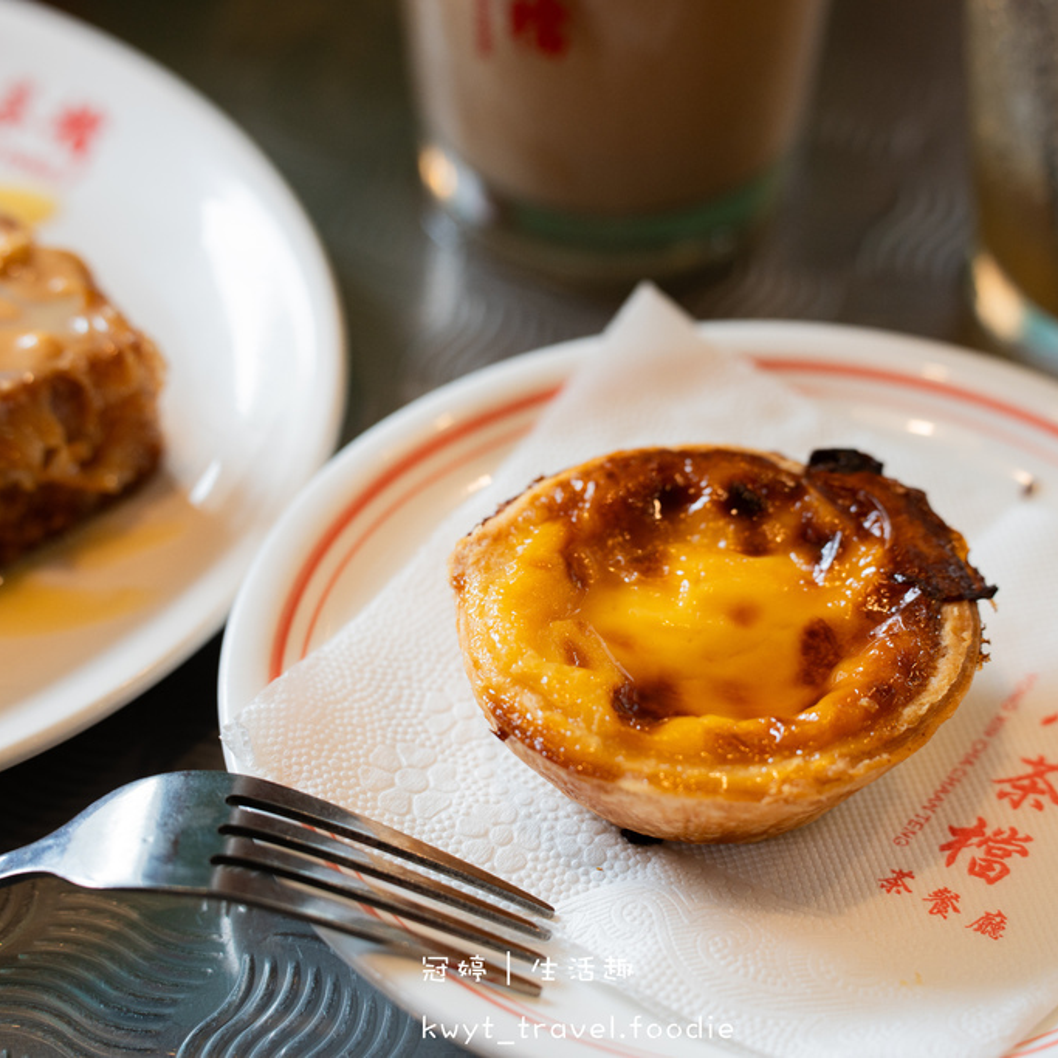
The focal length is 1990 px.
Give me the direct distance from the egg tart seen at (717, 632) to the fork tine seen at (355, 922). [m]
Approx. 0.062m
Work out how far the fork tine seen at (355, 922) is from the camera's viewpoint. [m]
Approx. 0.253m
For a two-finger grasp, how wide is the egg tart seen at (717, 632)? [m]
Approx. 0.071m
What is the longest measurement of the fork tine seen at (355, 922)? [m]
Approx. 0.044m
What's the distance to the egg tart seen at (717, 632) from the camera position? [m]
Approx. 0.271m
the fork tine seen at (355, 922), width
[m]
Approx. 0.003m
